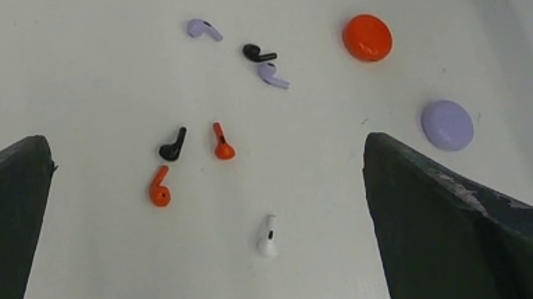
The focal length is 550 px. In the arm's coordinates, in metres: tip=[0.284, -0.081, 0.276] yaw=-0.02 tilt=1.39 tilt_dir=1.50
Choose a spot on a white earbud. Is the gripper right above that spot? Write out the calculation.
White earbud: pixel (267, 249)
Going straight down, the gripper lands at: (89, 282)
Offset right in the image ≈ 0.131 m
Offset up in the image ≈ 0.029 m
Image right, in the arm's axes = (cos(yaw), sin(yaw)) = (cos(-0.02), sin(-0.02)) = (1.000, -0.020)
Image up, in the arm's axes = (-sin(yaw), cos(yaw)) = (0.020, 1.000)
Move = offset right * image right + offset up * image up = 0.131 * (1.000, -0.020) + 0.029 * (0.020, 1.000) = (0.132, 0.026) m
Target = tip + move = (0.284, -0.081) + (0.132, 0.026) = (0.416, -0.055) m
Distance to move = sqrt(0.132^2 + 0.026^2) = 0.135 m
Lined up (within 0.02 m)? 0.135 >= 0.02, so no
